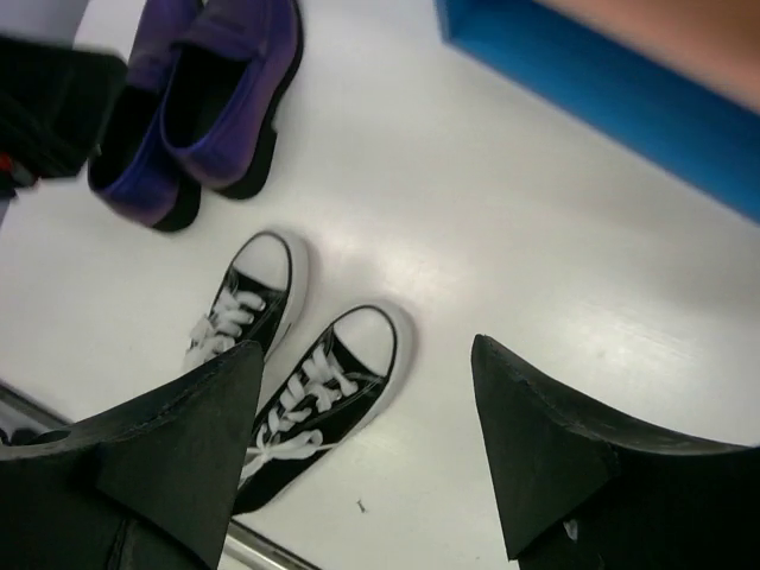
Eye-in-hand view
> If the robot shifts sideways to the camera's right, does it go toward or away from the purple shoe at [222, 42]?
away from
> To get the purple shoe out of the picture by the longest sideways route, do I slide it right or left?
right
